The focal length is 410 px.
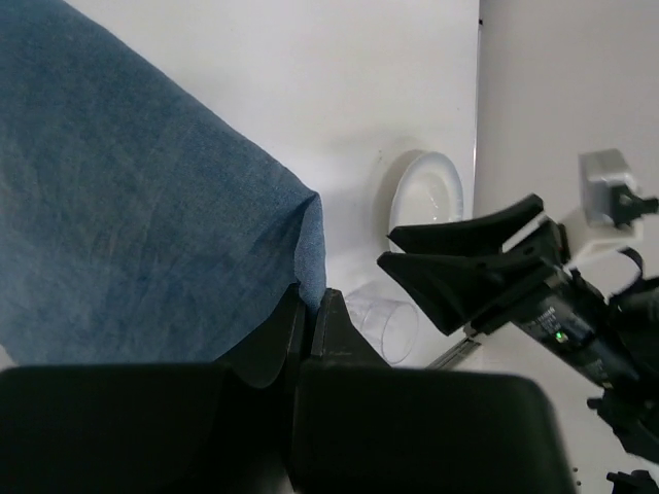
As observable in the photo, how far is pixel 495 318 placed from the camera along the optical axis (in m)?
0.30

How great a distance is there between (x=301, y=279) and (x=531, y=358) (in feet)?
2.90

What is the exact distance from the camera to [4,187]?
0.702 ft

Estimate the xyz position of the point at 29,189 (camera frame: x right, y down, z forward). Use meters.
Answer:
(-0.159, -0.032, 0.211)

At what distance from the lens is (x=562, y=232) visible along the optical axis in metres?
0.29

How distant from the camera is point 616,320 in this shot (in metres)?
0.28

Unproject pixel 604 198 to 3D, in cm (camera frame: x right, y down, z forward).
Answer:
(17.2, -3.3, 24.9)

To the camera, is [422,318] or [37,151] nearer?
[37,151]

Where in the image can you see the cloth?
(134, 206)

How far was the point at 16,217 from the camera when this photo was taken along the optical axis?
0.22m

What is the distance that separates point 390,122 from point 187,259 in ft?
1.54

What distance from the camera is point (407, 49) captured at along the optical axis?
580 millimetres

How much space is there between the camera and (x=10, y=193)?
21.4cm

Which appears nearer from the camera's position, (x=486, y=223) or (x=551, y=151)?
(x=486, y=223)

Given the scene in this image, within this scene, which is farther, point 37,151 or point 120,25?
point 120,25

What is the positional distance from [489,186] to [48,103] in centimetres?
80.0

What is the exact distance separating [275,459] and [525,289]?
0.25 m

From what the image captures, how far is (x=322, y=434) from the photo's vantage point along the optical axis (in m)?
0.03
